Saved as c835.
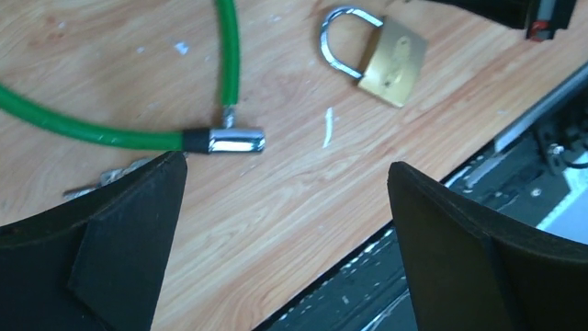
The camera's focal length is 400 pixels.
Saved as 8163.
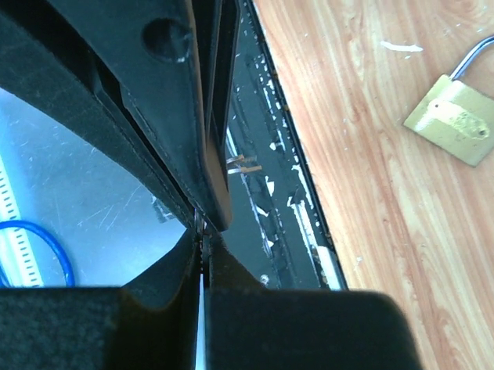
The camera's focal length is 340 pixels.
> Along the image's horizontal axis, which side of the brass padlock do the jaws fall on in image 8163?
Left.
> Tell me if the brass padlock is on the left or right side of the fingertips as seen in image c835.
Right.
